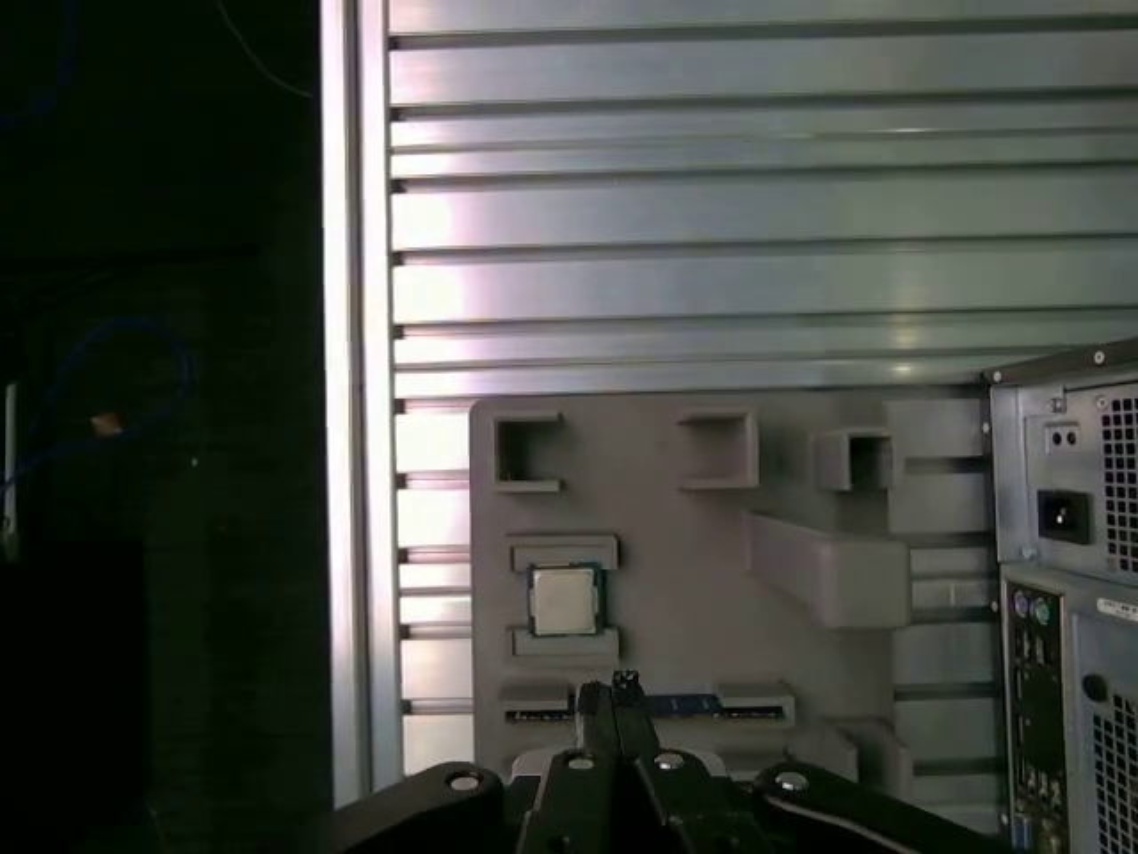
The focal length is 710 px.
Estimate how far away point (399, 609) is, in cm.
37.4
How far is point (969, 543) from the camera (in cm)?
37.3
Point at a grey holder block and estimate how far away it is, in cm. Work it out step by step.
Pixel: (850, 579)
Opposite edges: (818, 622), (836, 534)
Apparent size = sqrt((836 - 818)**2 + (622 - 534)**2) = 90 px
Actual size ~ 3.0 cm
Distance from the camera = focal length * actual size / apparent size = 710 * 3.0 / 90 = 23.7 cm
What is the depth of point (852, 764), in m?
0.33
